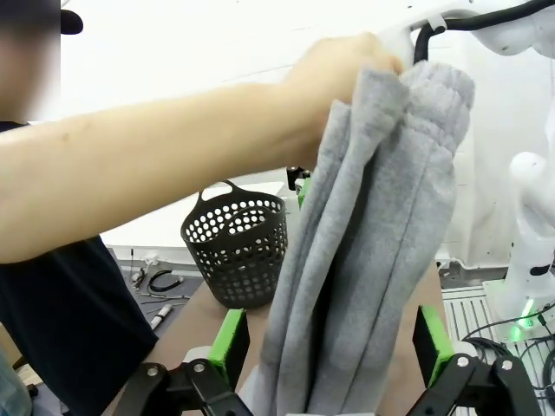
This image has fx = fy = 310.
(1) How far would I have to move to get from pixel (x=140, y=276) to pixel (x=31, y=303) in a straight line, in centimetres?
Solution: roughly 228.3 cm
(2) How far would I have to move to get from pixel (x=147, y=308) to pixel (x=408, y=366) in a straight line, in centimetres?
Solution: roughly 208.9 cm
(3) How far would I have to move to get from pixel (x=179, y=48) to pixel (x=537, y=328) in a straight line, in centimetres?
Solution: roughly 212.8 cm
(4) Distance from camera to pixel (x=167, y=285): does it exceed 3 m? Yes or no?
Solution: No
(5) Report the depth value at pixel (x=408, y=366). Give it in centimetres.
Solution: Approximately 44.6 cm.
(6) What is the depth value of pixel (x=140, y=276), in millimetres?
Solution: Somewhere near 2493 mm.
